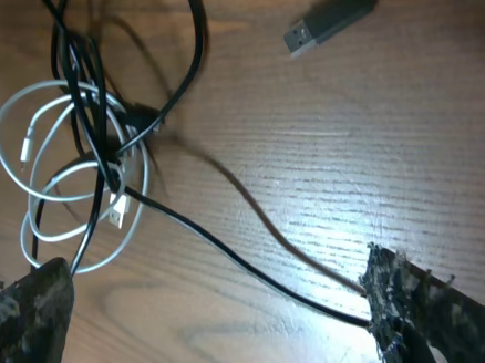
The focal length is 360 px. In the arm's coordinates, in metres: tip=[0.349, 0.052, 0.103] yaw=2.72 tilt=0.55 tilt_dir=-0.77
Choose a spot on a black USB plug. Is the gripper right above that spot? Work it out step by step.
Black USB plug: at (351, 3)
Going straight down, the gripper lands at: (318, 182)
Gap right in the picture ~ 0.010 m
Gap up in the picture ~ 0.087 m
Picture right, in the arm's axes = (cos(yaw), sin(yaw)) = (cos(2.72), sin(2.72)) = (-0.912, 0.409)
Picture up, in the arm's axes = (-sin(yaw), cos(yaw)) = (-0.409, -0.912)
Move = gap right * picture right + gap up * picture up = 0.010 * (-0.912, 0.409) + 0.087 * (-0.409, -0.912) = (-0.045, -0.075) m
New position = tip + move = (0.349, 0.052) + (-0.045, -0.075) = (0.304, -0.023) m
Distance to move = sqrt((-0.045)**2 + (-0.075)**2) = 0.087 m
Lined up (within 0.02 m)? 0.087 >= 0.02, so no
